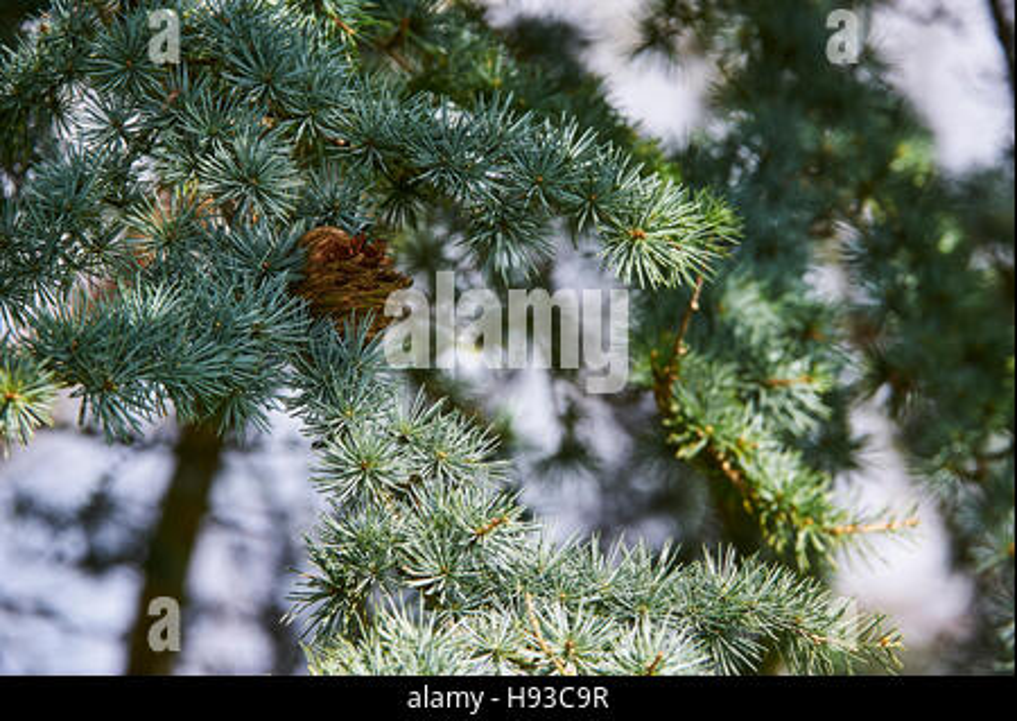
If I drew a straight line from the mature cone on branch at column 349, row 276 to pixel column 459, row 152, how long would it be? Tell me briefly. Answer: About 7.8 cm, straight-line.
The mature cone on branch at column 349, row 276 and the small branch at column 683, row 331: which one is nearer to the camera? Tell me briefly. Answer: The mature cone on branch sits closer.
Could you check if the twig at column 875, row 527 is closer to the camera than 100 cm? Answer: Yes.
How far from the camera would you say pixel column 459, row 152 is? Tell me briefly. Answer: It's 67.8 cm away.
